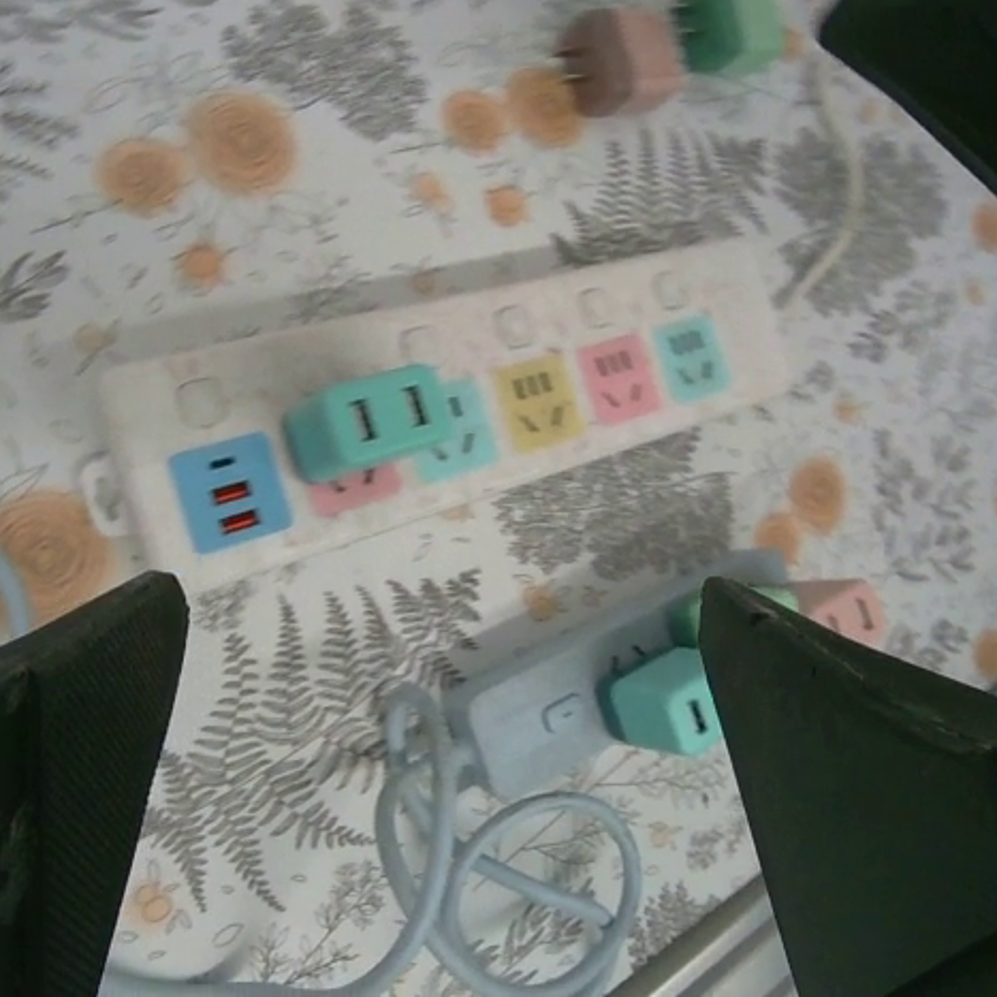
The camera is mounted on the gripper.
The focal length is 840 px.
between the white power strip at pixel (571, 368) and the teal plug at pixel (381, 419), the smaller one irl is the teal plug.
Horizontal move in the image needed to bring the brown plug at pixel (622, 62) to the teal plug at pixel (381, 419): left.
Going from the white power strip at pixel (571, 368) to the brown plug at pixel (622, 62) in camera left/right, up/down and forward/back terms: 3.0 centimeters right, 14.5 centimeters up and 3.9 centimeters forward.
